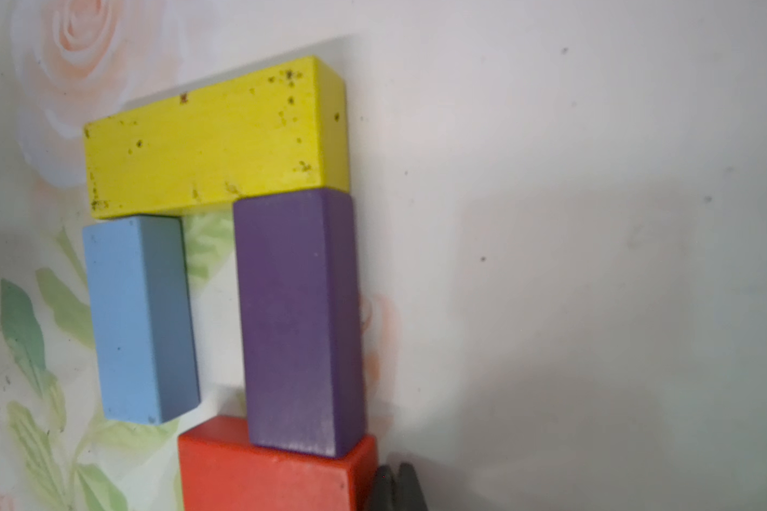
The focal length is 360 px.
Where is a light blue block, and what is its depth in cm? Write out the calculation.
Position in the image: (134, 248)
Opposite edges: (130, 217), (153, 423)
Apparent size = sqrt((153 - 130)^2 + (423 - 217)^2) = 207 px
Real size: about 6.1 cm
Depth = focal length * real size / apparent size = 360 * 6.1 / 207 = 10.6 cm
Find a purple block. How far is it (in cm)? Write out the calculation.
Position in the image: (293, 230)
Opposite edges: (242, 328), (359, 321)
Apparent size = sqrt((359 - 242)^2 + (328 - 321)^2) = 117 px
Real size: about 3.2 cm
Depth = focal length * real size / apparent size = 360 * 3.2 / 117 = 9.8 cm
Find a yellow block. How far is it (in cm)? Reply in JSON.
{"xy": [246, 138], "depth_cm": 9.3}
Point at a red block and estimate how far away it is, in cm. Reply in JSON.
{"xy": [271, 502], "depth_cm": 9.8}
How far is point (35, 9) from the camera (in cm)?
14.5
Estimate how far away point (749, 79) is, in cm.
6.7
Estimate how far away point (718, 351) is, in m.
0.071
